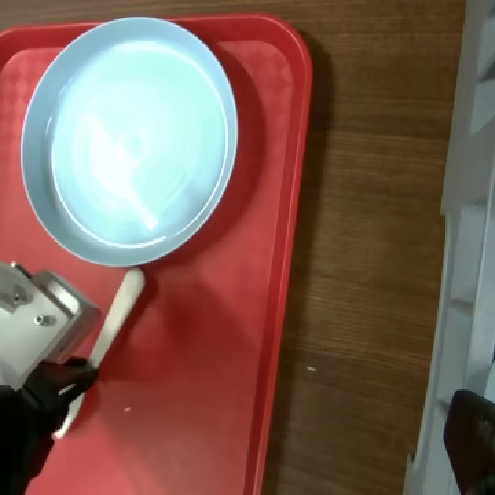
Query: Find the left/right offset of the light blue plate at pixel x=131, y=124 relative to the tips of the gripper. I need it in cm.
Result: left 8.0 cm
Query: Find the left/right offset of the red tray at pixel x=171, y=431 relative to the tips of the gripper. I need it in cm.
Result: left 4.7 cm
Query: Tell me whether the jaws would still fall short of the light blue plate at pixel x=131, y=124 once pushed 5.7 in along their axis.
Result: yes
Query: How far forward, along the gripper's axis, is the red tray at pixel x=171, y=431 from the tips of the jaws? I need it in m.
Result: 0.173 m
